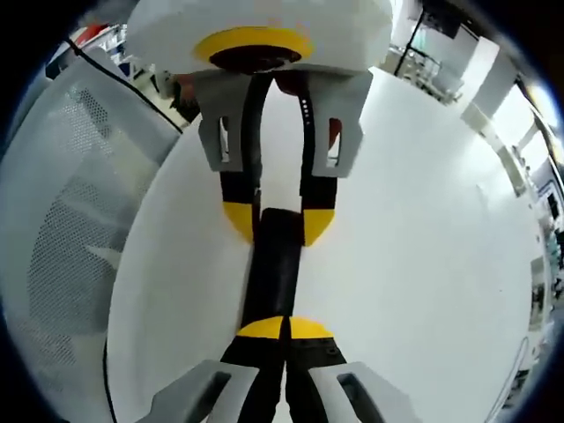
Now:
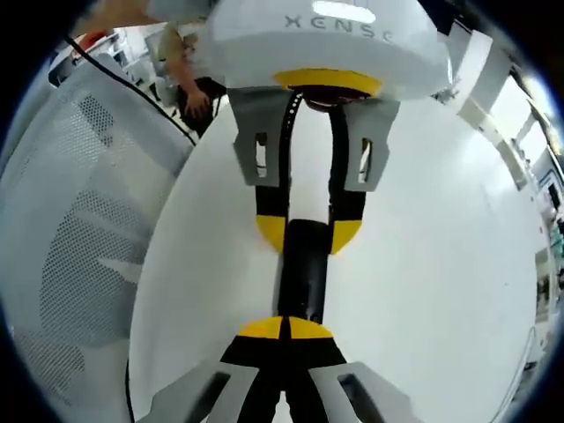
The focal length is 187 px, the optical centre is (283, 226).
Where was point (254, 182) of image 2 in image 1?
[218, 168]
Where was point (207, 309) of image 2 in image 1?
[179, 297]
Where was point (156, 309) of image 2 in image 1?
[134, 296]
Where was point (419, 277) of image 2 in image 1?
[402, 274]
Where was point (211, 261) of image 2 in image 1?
[185, 249]
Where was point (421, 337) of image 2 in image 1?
[403, 338]
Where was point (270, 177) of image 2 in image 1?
[233, 162]
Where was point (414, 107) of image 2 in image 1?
[409, 102]
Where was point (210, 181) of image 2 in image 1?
[190, 171]
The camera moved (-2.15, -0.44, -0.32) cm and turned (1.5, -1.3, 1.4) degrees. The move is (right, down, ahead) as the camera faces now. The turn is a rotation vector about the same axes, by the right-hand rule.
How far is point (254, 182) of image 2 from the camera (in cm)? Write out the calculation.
Same point in image 1: (218, 168)
Lens distortion: too large to triangulate
Depth by eye ≈ 11.3 cm
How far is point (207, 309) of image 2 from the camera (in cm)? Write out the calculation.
Same point in image 1: (179, 297)
Lens distortion: too large to triangulate
Depth by eye ≈ 14.8 cm
